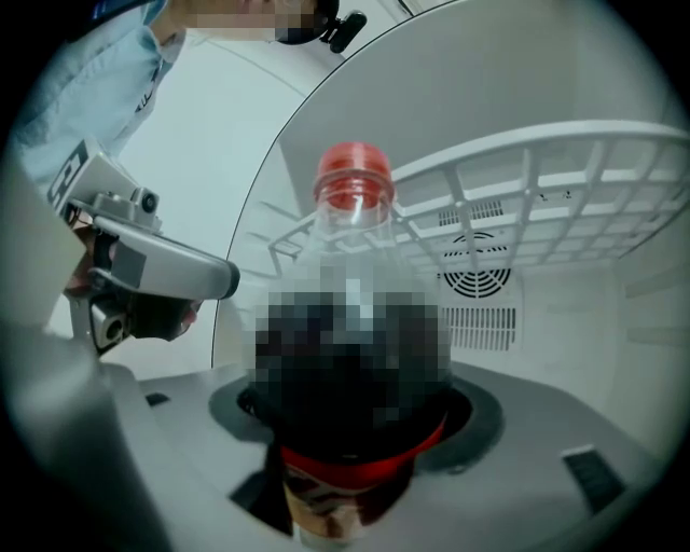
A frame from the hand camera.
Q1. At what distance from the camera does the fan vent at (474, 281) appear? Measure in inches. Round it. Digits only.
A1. 6

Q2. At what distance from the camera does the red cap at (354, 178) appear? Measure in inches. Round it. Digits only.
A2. 4

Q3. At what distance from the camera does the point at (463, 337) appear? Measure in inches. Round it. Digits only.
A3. 7

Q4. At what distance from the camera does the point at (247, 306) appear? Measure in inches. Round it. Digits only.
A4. 6

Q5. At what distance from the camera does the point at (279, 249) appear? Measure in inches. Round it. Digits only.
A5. 7

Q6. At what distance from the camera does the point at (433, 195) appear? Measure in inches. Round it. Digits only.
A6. 9

